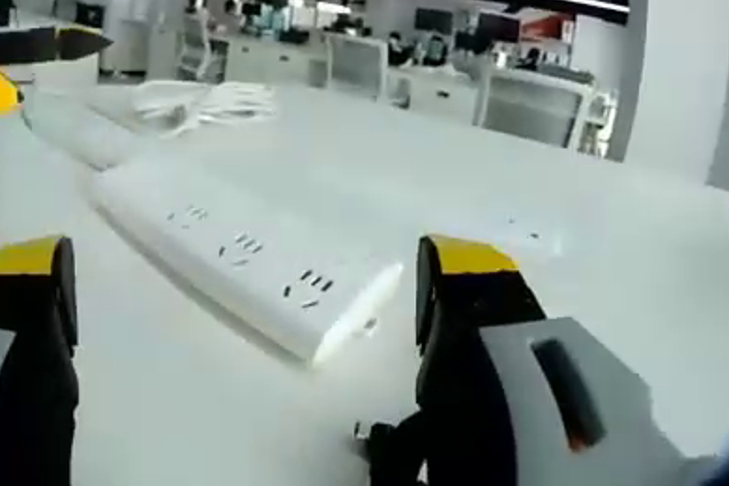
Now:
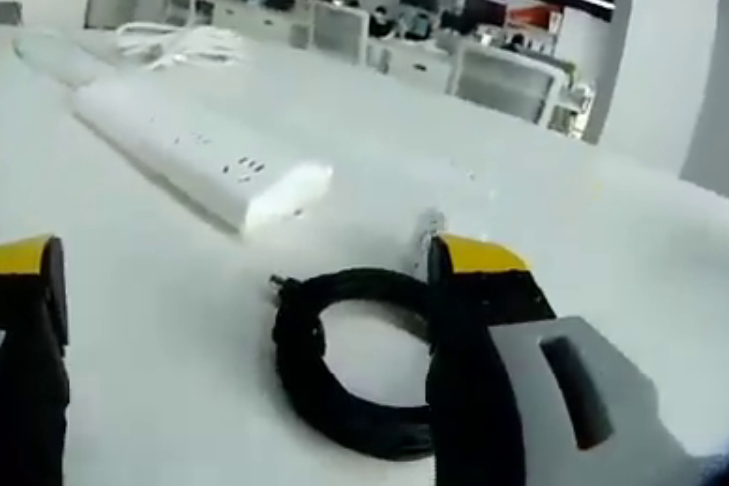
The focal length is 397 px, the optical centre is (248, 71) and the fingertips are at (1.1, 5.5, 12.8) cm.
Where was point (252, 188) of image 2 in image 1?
[321, 315]
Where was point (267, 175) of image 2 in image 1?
[337, 295]
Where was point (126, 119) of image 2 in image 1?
[161, 219]
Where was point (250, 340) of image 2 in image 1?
out of view
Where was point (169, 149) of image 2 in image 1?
[216, 264]
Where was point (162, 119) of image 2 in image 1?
[200, 216]
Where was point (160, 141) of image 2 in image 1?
[204, 253]
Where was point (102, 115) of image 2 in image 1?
[132, 212]
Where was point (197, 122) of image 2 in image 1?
[240, 218]
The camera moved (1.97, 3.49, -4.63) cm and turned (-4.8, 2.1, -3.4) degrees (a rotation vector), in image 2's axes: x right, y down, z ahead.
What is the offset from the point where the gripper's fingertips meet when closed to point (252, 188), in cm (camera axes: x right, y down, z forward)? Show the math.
In image 1: (321, 315)
Lens distortion: too large to triangulate
Depth ≈ 21.2 cm
Right of the camera ≈ 0.2 cm
Down from the camera ≈ 6.4 cm
Offset = (right, down, depth) - fingertips = (0.2, 6.4, 21.2) - (1.1, 5.5, 12.8) = (-0.9, 0.9, 8.4) cm
Would the fingertips close on that exact spot? no
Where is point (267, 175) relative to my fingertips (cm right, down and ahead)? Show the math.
In image 1: (337, 295)
Lens distortion: too large to triangulate
Depth ≈ 22.4 cm
Right of the camera = (x - centre x) · depth / focal length = (267 - 248) · 22.4 / 397 = 1.1 cm
Down from the camera = (y - centre y) · depth / focal length = (175 - 71) · 22.4 / 397 = 5.9 cm
Offset = (right, down, depth) - fingertips = (1.1, 5.9, 22.4) - (1.1, 5.5, 12.8) = (0.0, 0.4, 9.6) cm
Would the fingertips close on that exact spot? no
